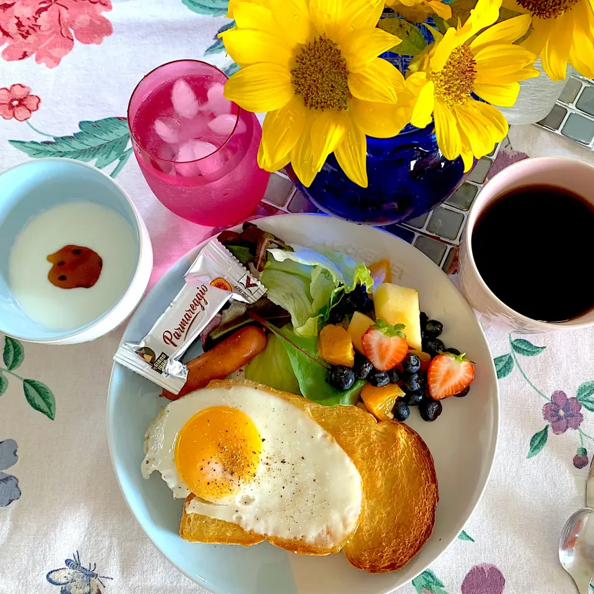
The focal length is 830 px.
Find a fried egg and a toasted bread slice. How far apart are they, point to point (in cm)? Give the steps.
Fried egg: pixel (255, 465), depth ≈ 51.8 cm
Toasted bread slice: pixel (382, 489), depth ≈ 52.6 cm
Gap across the image ≈ 8.1 cm
Depth gap = 52.6 − 51.8 = 0.8 cm
Straight-line distance = √(gap across the image² + depth gap²) = √(8.1² + 0.8²) = 8.1 cm
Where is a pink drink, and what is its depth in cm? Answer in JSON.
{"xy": [196, 144], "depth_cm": 49.1}
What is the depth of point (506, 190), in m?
0.48
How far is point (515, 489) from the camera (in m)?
0.54
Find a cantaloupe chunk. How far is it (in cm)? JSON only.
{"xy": [400, 309], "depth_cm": 51.8}
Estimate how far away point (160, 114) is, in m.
0.50
